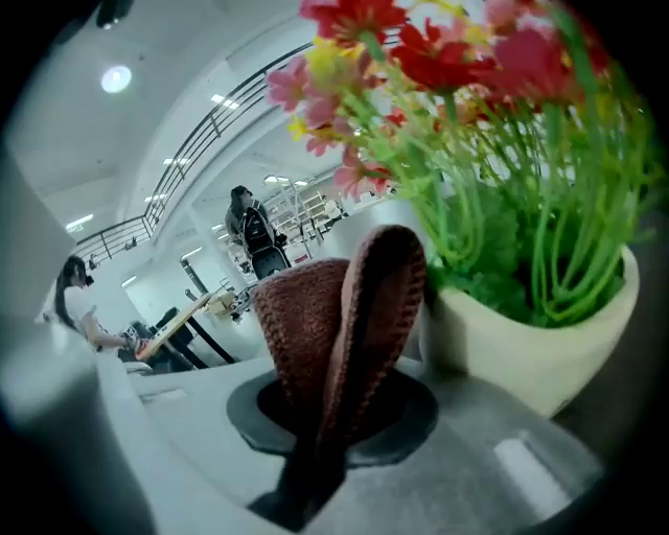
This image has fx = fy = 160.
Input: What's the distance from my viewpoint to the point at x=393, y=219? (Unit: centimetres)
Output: 47.9
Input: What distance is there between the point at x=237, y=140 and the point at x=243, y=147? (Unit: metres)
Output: 0.172
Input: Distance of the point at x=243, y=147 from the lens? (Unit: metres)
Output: 1.888
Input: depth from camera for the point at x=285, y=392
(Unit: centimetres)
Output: 6.1
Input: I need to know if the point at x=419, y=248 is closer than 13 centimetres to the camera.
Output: yes
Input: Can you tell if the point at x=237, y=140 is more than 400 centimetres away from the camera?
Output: no
